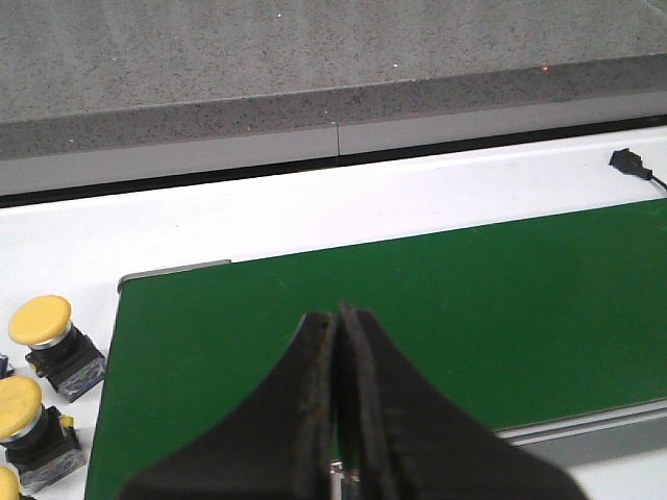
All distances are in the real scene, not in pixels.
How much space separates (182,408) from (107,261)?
0.23m

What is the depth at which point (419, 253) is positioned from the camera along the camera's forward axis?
1.204 feet

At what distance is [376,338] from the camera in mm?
96

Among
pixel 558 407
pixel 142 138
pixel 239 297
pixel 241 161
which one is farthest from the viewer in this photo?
pixel 241 161

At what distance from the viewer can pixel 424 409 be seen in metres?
0.07

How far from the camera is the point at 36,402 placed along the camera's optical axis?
29.1cm

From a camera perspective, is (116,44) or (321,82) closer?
(321,82)

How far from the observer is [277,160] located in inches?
21.77

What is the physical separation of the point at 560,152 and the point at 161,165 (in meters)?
0.42

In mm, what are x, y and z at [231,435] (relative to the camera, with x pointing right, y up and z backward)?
(-13, -26, -63)

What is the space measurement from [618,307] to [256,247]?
29.4 centimetres

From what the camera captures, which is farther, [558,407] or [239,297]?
[239,297]

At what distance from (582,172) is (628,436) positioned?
0.29 metres

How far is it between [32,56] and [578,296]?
0.59 metres

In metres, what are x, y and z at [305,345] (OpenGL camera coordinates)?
(-0.005, -0.022, -0.094)

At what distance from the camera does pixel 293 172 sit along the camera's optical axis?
22.07 inches

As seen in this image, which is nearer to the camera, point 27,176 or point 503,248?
point 503,248

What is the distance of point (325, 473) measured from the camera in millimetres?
74

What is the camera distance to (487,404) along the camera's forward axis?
283 mm

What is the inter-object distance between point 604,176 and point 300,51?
34.0cm

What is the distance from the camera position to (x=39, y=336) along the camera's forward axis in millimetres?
322

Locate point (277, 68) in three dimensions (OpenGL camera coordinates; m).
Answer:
(-0.058, 0.162, -0.524)

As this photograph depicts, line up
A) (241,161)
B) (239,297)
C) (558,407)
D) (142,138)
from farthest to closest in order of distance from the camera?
(241,161) → (142,138) → (239,297) → (558,407)
